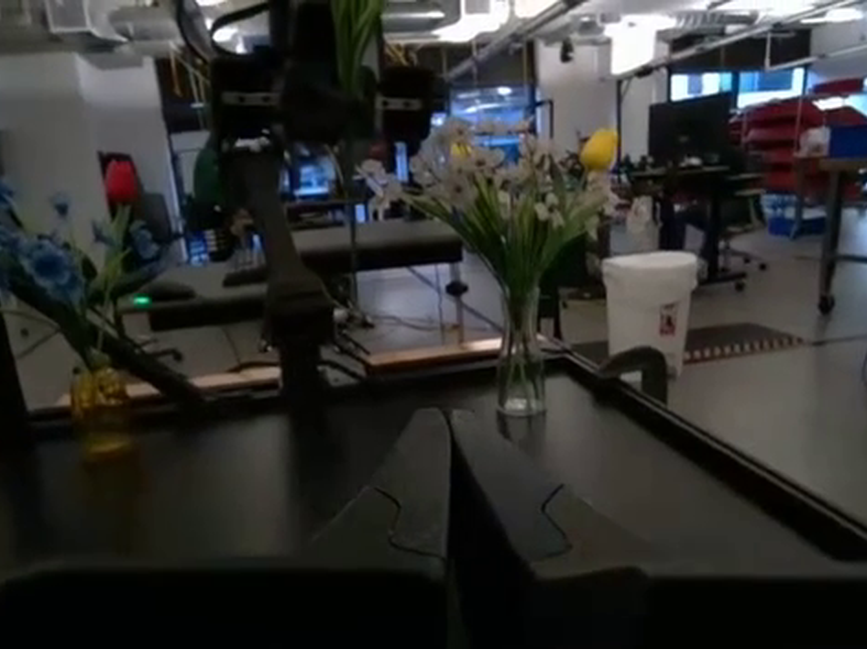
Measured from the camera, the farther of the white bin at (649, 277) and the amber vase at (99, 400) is the white bin.
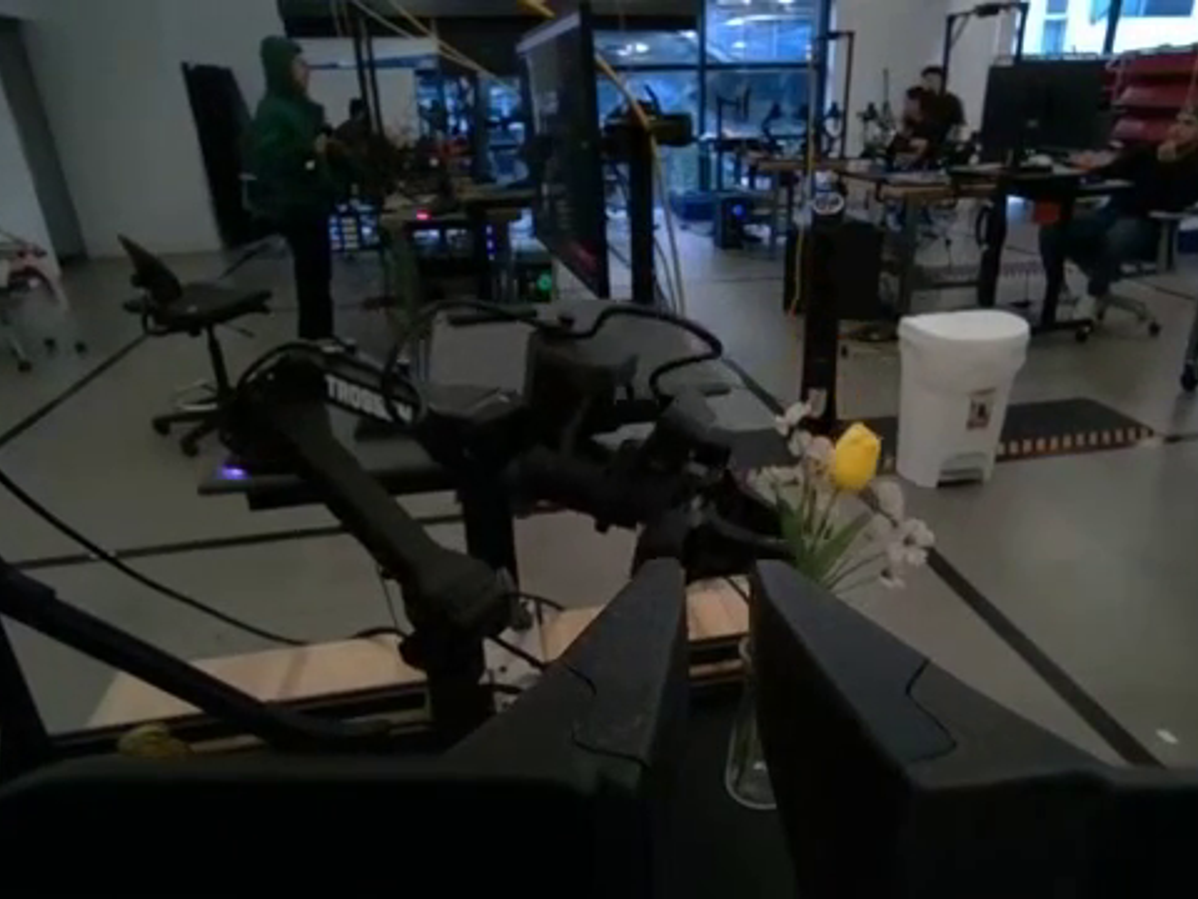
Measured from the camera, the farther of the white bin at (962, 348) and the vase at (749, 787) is the white bin.
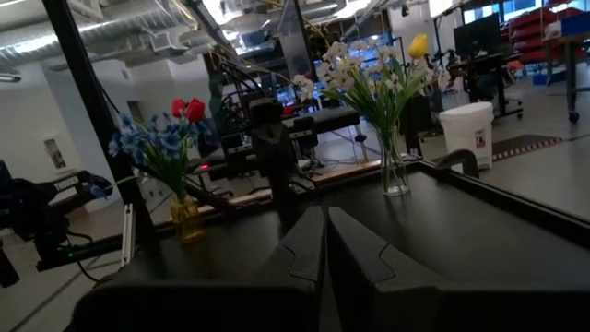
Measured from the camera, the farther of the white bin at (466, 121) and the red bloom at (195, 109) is the white bin.
